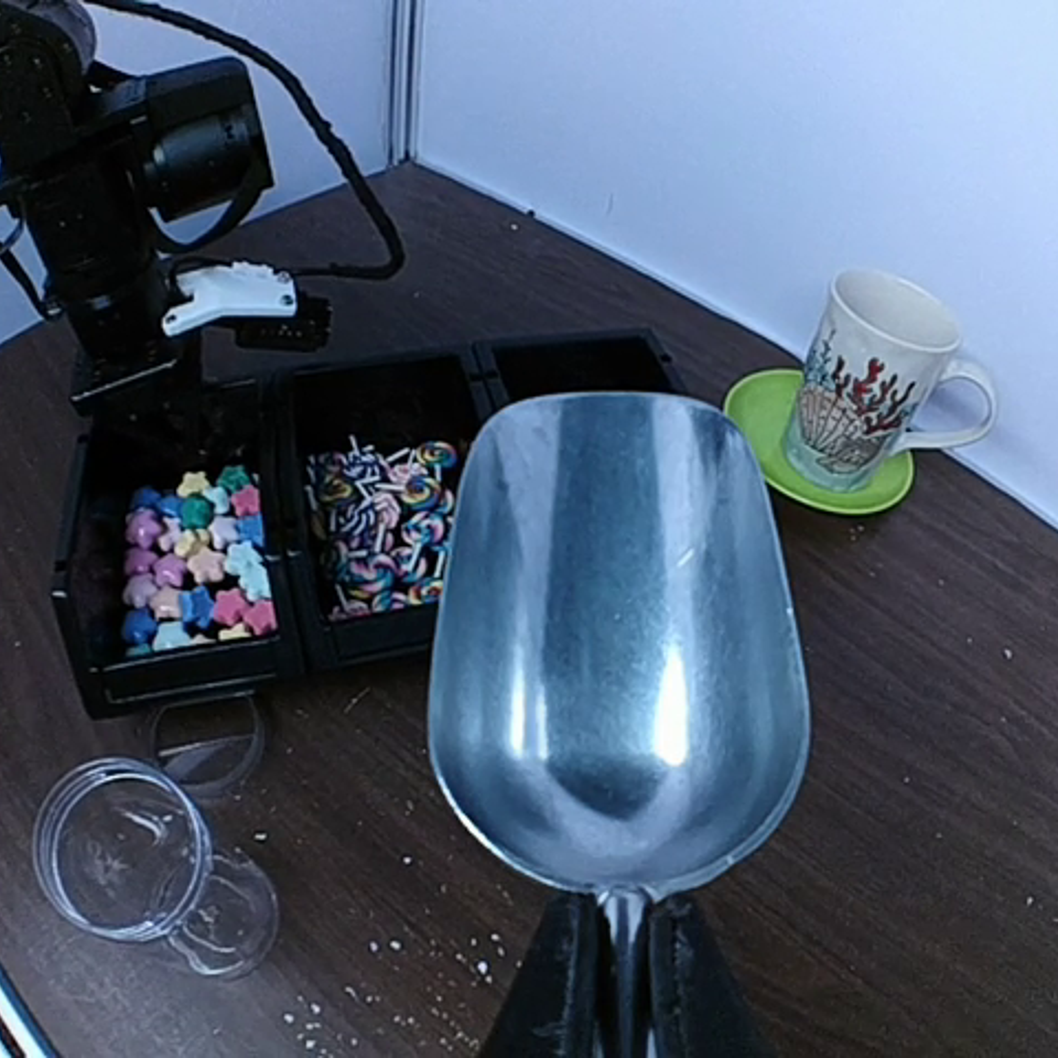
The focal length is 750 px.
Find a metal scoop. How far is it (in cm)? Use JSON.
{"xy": [618, 688], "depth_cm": 12.5}
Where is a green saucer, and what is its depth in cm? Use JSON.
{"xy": [761, 397], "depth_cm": 56.5}
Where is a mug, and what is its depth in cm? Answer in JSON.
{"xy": [882, 351], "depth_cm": 42.2}
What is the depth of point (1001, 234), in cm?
48.0
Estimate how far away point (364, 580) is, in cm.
39.7
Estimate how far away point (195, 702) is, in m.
0.326
